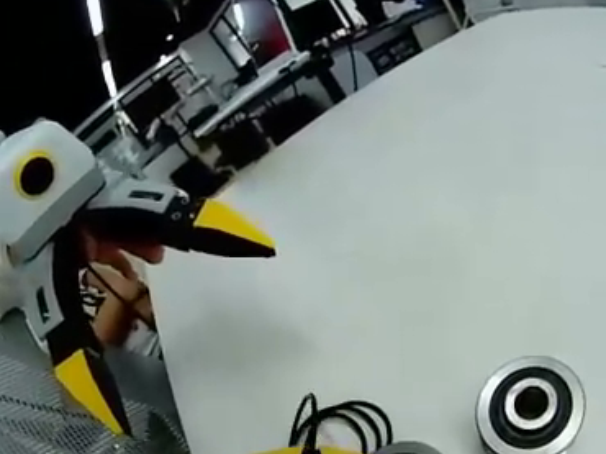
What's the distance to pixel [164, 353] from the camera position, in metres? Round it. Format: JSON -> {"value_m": 0.27}
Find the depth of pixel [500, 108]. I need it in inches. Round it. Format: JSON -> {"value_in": 12}
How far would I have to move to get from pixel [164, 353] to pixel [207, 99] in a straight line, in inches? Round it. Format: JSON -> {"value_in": 122}
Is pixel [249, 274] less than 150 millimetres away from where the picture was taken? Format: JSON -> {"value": false}
